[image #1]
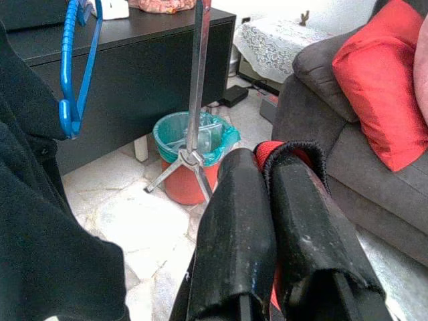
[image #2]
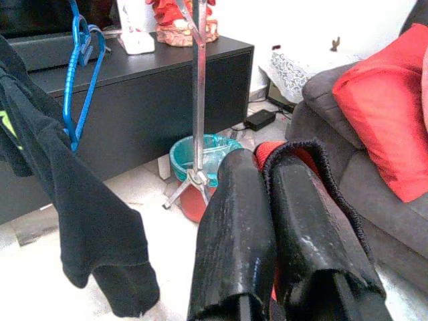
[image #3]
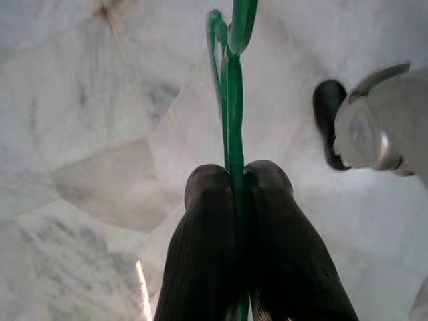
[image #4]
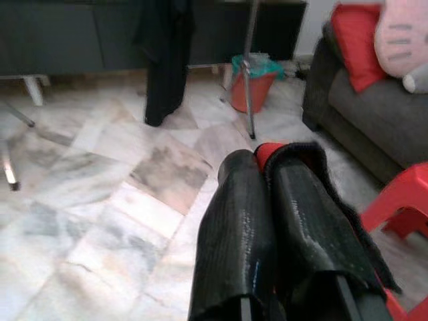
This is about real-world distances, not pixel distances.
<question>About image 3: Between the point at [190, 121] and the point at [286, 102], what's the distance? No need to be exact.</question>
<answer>22 centimetres</answer>
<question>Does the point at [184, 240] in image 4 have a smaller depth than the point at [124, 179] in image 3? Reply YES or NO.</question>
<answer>NO</answer>
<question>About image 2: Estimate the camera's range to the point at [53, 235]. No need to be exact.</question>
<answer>91 centimetres</answer>
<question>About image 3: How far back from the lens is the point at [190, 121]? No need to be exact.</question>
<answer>63 centimetres</answer>
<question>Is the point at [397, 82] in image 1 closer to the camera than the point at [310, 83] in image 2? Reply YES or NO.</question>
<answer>YES</answer>
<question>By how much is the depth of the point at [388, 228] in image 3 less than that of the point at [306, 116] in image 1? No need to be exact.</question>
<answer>24 centimetres</answer>
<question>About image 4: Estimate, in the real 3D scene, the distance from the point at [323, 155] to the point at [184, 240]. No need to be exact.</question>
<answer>90 centimetres</answer>
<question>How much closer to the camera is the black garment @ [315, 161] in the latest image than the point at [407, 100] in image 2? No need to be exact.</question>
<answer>55 centimetres</answer>
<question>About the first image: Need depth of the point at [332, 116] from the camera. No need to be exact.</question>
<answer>78 centimetres</answer>
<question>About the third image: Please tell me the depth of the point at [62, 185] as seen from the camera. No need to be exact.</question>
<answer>76 centimetres</answer>
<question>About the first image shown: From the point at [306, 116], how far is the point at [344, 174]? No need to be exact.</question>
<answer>21 centimetres</answer>
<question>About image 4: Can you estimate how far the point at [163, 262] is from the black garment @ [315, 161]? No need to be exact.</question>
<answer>87 centimetres</answer>
